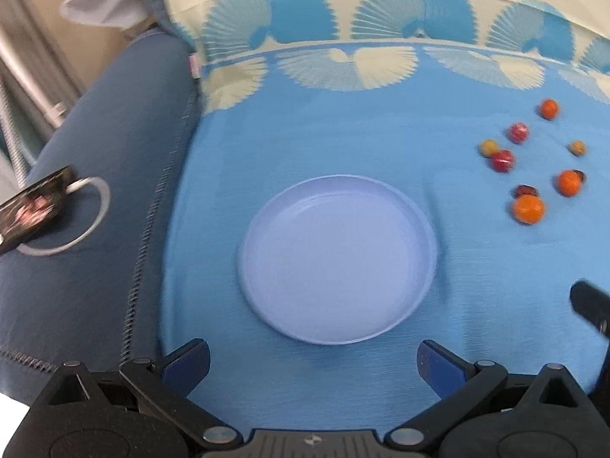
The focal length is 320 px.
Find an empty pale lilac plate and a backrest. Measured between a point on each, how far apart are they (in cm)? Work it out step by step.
Empty pale lilac plate: at (340, 257), depth ≈ 33.0 cm
Backrest: at (368, 38), depth ≈ 50.3 cm
Gap in the image plane ≈ 44.3 cm
Depth gap = 50.3 − 33.0 = 17.3 cm
Total distance = √(gap in the image plane² + depth gap²) = √(44.3² + 17.3²) = 47.6 cm
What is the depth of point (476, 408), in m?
0.069
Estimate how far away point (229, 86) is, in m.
0.535
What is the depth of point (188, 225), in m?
0.372
